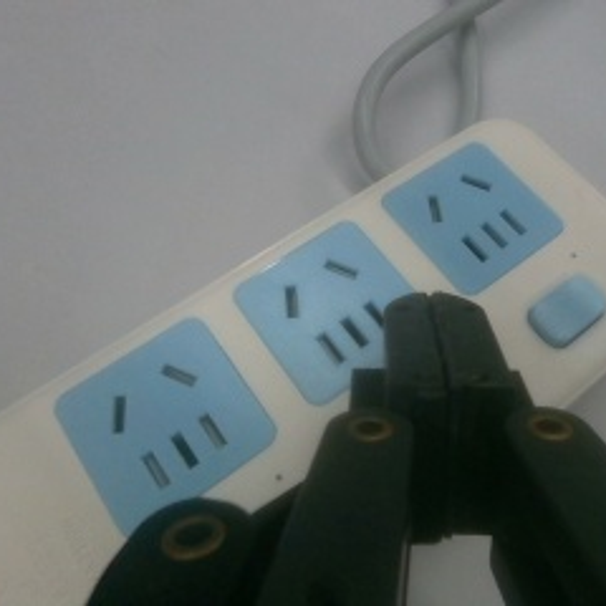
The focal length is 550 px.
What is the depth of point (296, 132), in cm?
17.9
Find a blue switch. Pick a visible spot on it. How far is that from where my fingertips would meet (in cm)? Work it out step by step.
Where the fingertips would meet: at (423, 335), depth: about 11.2 cm
Blue switch: at (566, 311), depth: about 12.5 cm
Ahead = object depth - fingertip depth = 12.5 - 11.2 = 1.3 cm
Right of the fingertips: about 3.3 cm
Down from the fingertips: about -0.5 cm
Distance = sqrt(ahead^2 + right^2 + down^2) = sqrt(1.3^2 + 3.3^2 + (-0.5)^2) = 3.6 cm
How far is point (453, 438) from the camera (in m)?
0.08
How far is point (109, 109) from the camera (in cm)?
17.9
